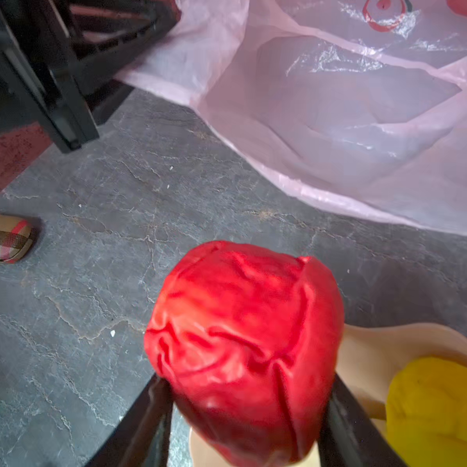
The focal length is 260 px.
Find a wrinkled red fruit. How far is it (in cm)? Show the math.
Location: (245, 328)
Opposite edges: (145, 335), (334, 374)
Span in the image = sqrt((334 - 145)**2 + (374 - 335)**2) = 193 px
Actual span ~ 5.7 cm
Depth = focal length * actual span / span in the image = 260 * 5.7 / 193 = 7.7 cm
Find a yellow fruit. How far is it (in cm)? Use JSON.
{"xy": [453, 422], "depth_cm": 14.4}
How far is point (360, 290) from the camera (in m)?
0.259
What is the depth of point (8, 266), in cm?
36.8
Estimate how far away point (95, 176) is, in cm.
40.5
